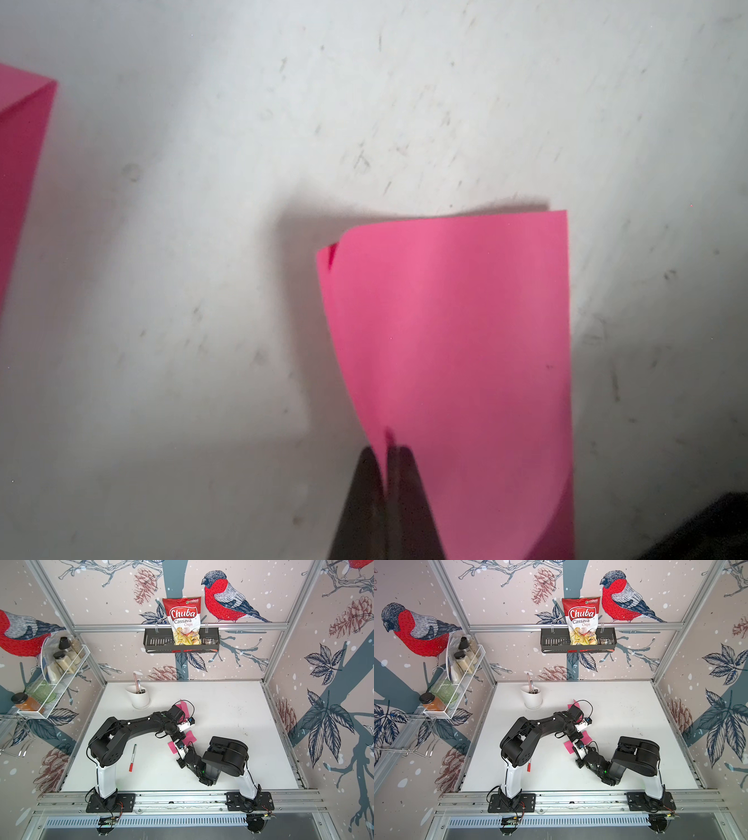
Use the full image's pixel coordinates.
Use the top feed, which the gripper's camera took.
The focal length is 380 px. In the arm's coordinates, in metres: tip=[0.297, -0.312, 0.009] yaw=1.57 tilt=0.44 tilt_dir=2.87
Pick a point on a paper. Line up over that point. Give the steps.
Paper: at (453, 357)
Going straight down, the gripper lands at: (391, 463)
Error right in the picture ≈ 0.014 m
Error up in the picture ≈ 0.027 m
Picture right, in the arm's axes = (cos(yaw), sin(yaw)) = (cos(1.57), sin(1.57)) = (0.001, 1.000)
Picture up, in the arm's axes = (-sin(yaw), cos(yaw)) = (-1.000, 0.001)
Move = error right × picture right + error up × picture up = 0.014 × (0.001, 1.000) + 0.027 × (-1.000, 0.001) = (-0.027, 0.014) m
Goal = tip + move = (0.297, -0.312) + (-0.027, 0.014) = (0.270, -0.298) m
Distance to move = √((-0.027)² + 0.014²) = 0.030 m
Already lined up (within 0.02 m)? 0.030 ≥ 0.02, so no
